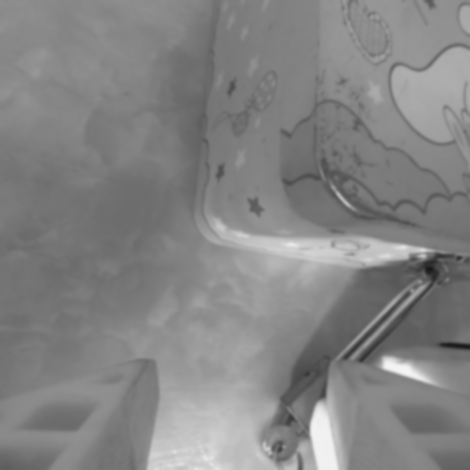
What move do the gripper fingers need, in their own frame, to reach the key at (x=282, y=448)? 1.6 cm to the right, 7.6 cm down and 2.3 cm forward
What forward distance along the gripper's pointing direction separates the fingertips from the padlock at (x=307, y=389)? 3.6 cm
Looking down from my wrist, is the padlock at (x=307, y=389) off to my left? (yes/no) No
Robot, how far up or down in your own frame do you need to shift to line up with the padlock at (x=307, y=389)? 5.7 cm down
